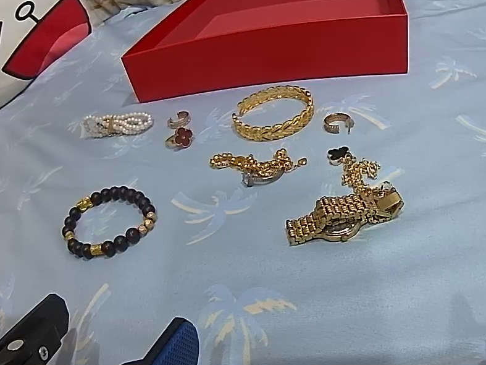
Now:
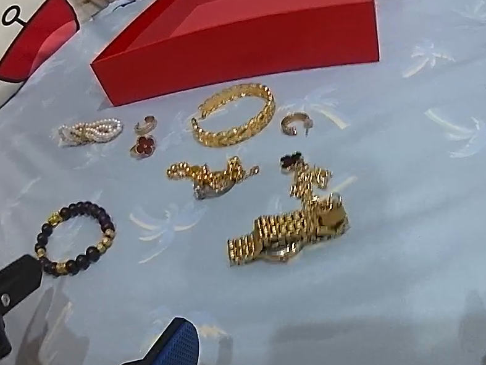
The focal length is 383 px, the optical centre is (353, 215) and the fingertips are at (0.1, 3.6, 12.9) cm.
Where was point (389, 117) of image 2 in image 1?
[424, 121]
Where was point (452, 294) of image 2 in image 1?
out of view
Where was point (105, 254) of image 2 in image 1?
[147, 236]
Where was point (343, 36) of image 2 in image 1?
[374, 47]
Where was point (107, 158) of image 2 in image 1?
[139, 148]
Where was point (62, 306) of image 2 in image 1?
[97, 288]
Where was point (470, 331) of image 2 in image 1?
out of view
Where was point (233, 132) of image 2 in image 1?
[276, 127]
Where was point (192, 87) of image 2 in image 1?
[223, 88]
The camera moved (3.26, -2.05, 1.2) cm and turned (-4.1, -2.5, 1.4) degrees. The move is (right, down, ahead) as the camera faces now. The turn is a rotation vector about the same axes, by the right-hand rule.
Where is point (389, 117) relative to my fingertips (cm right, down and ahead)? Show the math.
Match in image 1: (424, 121)
Lens distortion: small
Without the rotation = (424, 121) rotated by (4.1, 2.5, -1.4) degrees = (440, 88)
Shift in x = 440 - 389 = 51 px
Pixels from centre = 440 - 353 = 87 px
Depth = (focal length * move right - pixels from centre * move ahead) / shift = (383 * 3.26 - 87 * 1.2) / 51 = (1248.58 - 104.4) / 51 = 1144.18 / 51 = 22.4 cm
Right of the camera ~ 2.2 cm
Down from the camera ~ -5.9 cm
Offset = (right, down, depth) - fingertips = (2.2, -5.9, 22.4) - (0.1, 3.6, 12.9) = (2.1, -9.5, 9.5) cm
Between the fingers? no
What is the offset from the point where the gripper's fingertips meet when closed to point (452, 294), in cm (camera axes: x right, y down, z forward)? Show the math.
Match in image 1: out of view, so can't triangulate
Depth by eye ~ 13.9 cm
Right of the camera ~ 3.7 cm
Down from the camera ~ 3.0 cm
Offset = (right, down, depth) - fingertips = (3.7, 3.0, 13.9) - (0.1, 3.6, 12.9) = (3.6, -0.6, 1.0) cm
Between the fingers? maybe
